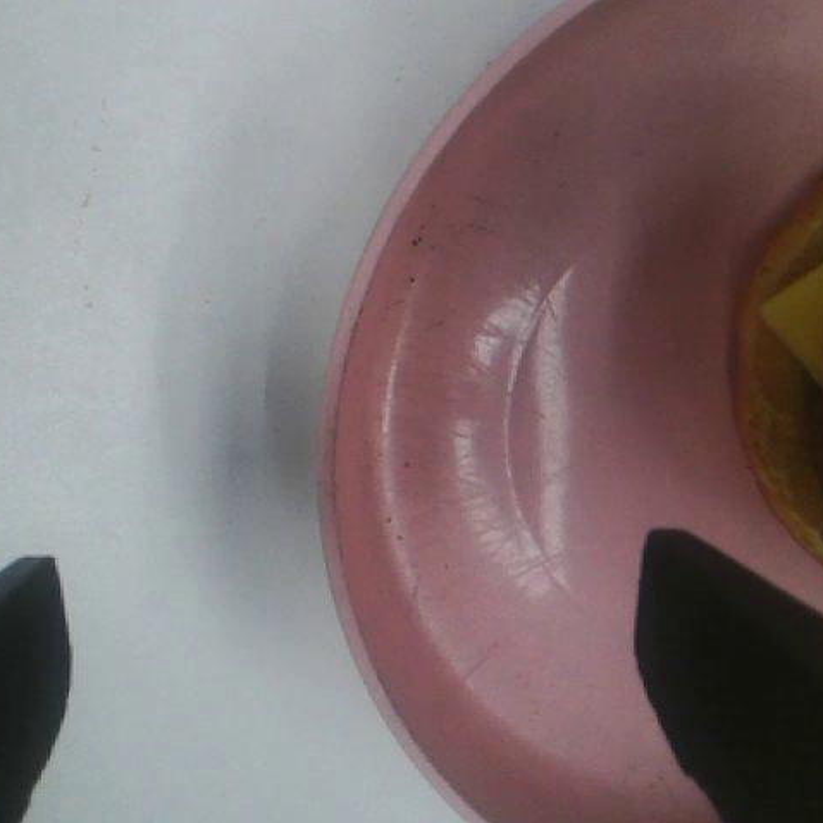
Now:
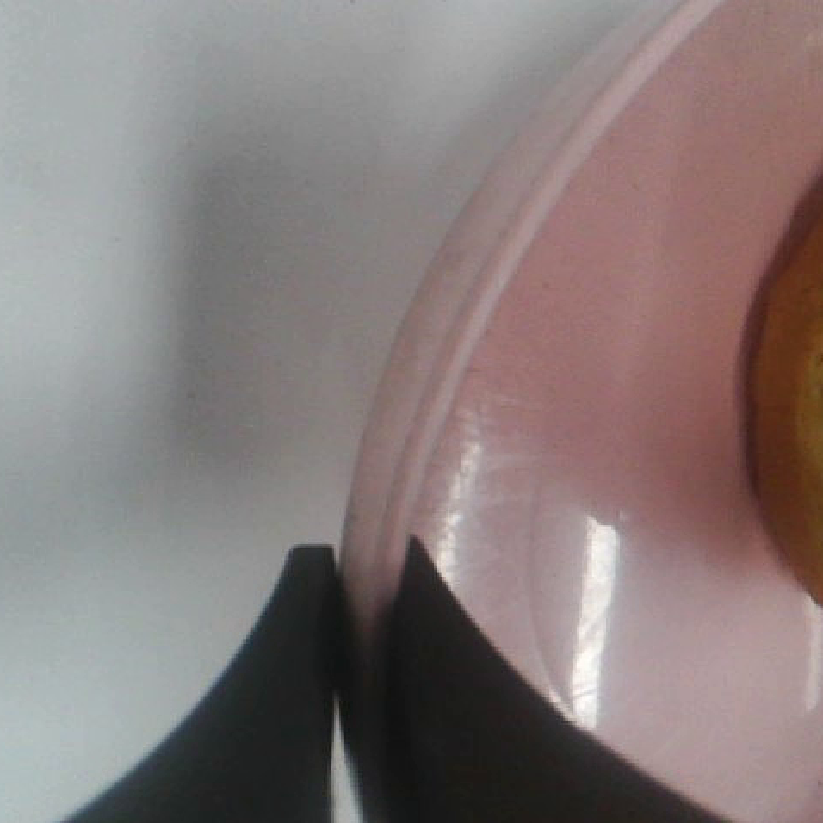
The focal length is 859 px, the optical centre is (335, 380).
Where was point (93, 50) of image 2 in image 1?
[183, 153]
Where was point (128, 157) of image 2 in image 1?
[213, 235]
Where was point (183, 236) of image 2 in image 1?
[262, 296]
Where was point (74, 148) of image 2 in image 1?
[171, 232]
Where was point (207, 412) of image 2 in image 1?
[290, 445]
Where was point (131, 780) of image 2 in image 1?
on the gripper
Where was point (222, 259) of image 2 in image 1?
[297, 313]
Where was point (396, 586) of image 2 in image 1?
on the gripper
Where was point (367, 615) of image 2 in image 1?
on the gripper
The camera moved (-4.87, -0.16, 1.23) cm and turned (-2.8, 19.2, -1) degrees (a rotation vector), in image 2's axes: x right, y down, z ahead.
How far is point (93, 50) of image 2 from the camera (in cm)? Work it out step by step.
Match in image 1: (183, 153)
Lens distortion: small
With the camera's turn undone = (183, 153) rotated by (2.8, -19.2, 1) degrees = (-146, 69)
Shift in x = -146 - 93 = -239 px
Pixels from centre = -146 - 335 = -481 px
Depth = (focal length * move right - pixels from centre * move ahead) / shift = (859 * (-4.87) - (-481) * 1.23) / (-239) = (-4183.33 - (-591.63)) / (-239) = -3591.7 / (-239) = 15.0 cm
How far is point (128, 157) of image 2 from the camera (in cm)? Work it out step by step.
Match in image 1: (213, 235)
Lens distortion: small
With the camera's turn undone = (213, 235) rotated by (2.8, -19.2, 1) degrees = (-108, 167)
Shift in x = -108 - 128 = -236 px
Pixels from centre = -108 - 335 = -443 px
Depth = (focal length * move right - pixels from centre * move ahead) / shift = (859 * (-4.87) - (-443) * 1.23) / (-236) = (-4183.33 - (-544.89)) / (-236) = -3638.44 / (-236) = 15.4 cm
